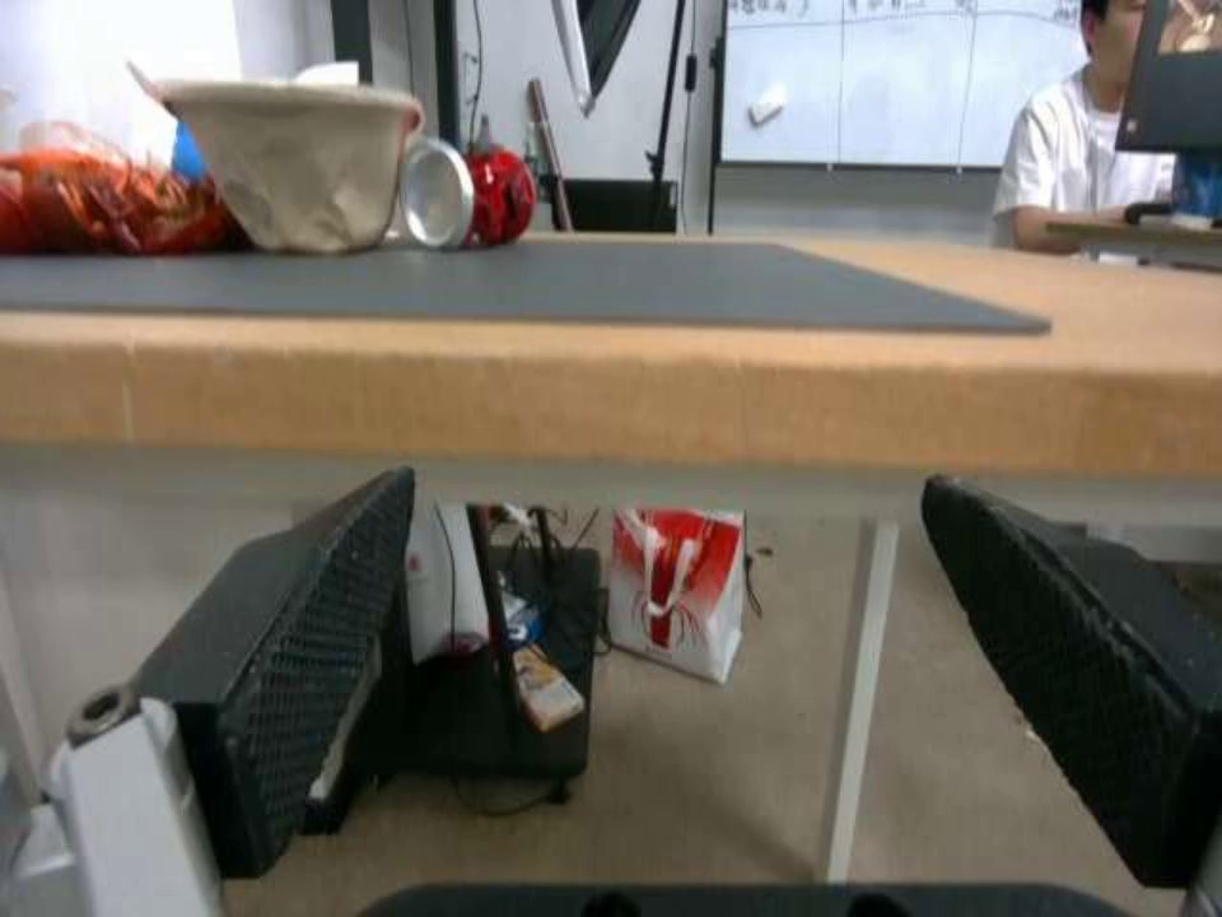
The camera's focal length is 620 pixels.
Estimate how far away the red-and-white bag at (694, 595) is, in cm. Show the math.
True size: about 30.4 cm
Edge pixels: (610, 589), (742, 599)
Size in the image = sqrt((742 - 610)^2 + (599 - 589)^2) = 132 px
Distance = focal length * true size / size in the image = 620 * 30.4 / 132 = 142.8 cm
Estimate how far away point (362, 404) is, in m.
0.15
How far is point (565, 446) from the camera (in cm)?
15.2
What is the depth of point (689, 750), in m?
1.21
